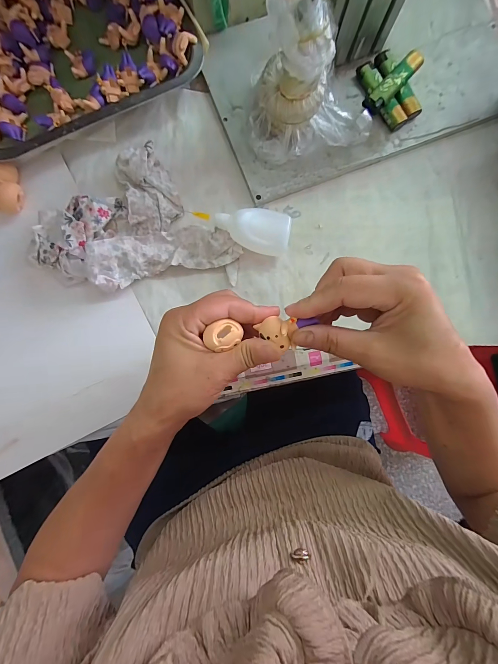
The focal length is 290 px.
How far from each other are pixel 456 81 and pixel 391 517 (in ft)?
1.582

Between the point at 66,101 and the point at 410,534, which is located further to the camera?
the point at 66,101

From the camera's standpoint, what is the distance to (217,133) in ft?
1.107

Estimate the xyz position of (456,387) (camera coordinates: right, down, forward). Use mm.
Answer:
(142, 38, 200)

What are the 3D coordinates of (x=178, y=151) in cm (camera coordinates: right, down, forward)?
(-8.0, -20.6, 33.4)

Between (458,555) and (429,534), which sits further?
(429,534)

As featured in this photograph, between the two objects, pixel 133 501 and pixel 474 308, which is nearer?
pixel 133 501

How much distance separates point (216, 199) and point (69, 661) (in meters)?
0.401

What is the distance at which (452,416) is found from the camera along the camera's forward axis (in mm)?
238

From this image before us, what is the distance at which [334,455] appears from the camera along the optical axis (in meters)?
0.382

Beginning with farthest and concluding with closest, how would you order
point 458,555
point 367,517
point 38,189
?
1. point 38,189
2. point 367,517
3. point 458,555

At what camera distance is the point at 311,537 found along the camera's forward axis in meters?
0.241

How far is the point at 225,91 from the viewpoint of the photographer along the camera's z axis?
0.334 m

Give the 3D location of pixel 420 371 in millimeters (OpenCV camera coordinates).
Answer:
(113, 26, 193)

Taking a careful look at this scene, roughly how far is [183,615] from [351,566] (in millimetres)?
119

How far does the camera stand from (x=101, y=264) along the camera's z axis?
0.291 metres

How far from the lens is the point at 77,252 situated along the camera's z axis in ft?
0.997

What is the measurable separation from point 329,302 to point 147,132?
0.975 feet

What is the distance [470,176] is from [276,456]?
0.407 metres

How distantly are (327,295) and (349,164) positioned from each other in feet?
0.730

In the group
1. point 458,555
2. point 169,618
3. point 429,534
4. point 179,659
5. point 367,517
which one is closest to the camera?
point 179,659

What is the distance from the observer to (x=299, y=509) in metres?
0.306

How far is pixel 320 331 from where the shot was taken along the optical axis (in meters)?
0.213
